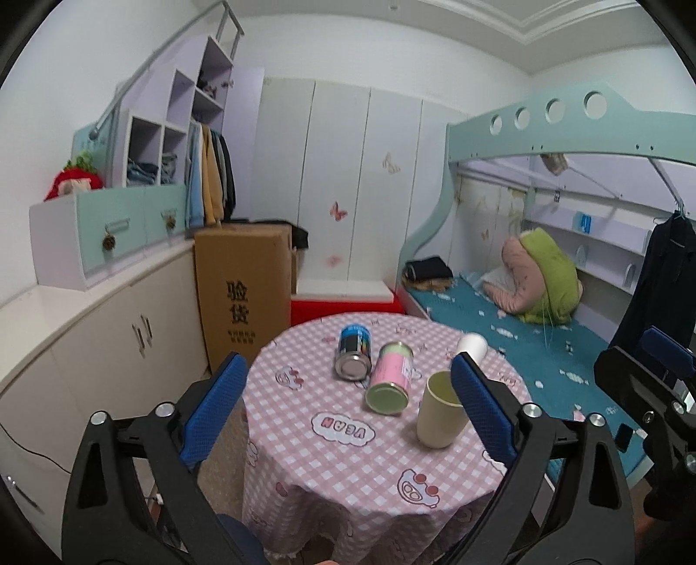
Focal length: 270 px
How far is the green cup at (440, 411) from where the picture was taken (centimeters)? approx. 29.4 centimeters
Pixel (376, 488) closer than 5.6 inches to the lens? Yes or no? no
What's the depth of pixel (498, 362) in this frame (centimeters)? approx. 54.0 centimeters
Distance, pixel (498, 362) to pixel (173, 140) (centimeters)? approx. 162.0 centimeters
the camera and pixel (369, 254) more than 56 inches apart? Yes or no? yes
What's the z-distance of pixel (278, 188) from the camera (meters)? approx. 1.737 meters
